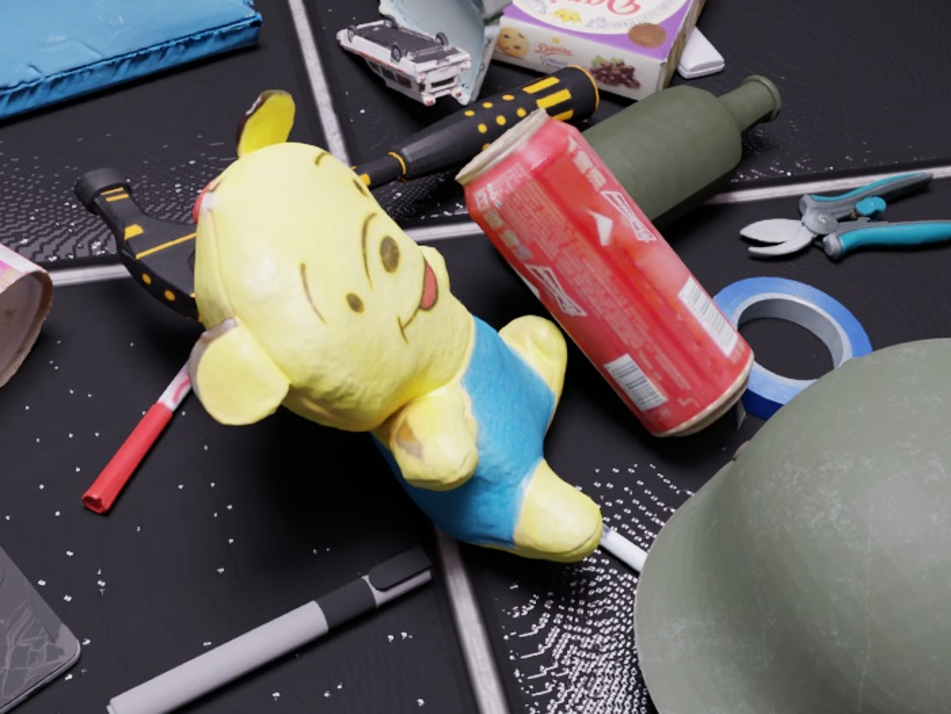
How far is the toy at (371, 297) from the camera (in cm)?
54.3
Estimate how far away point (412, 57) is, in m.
0.749
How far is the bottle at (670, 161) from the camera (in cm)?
72.5
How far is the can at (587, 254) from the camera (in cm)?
61.2
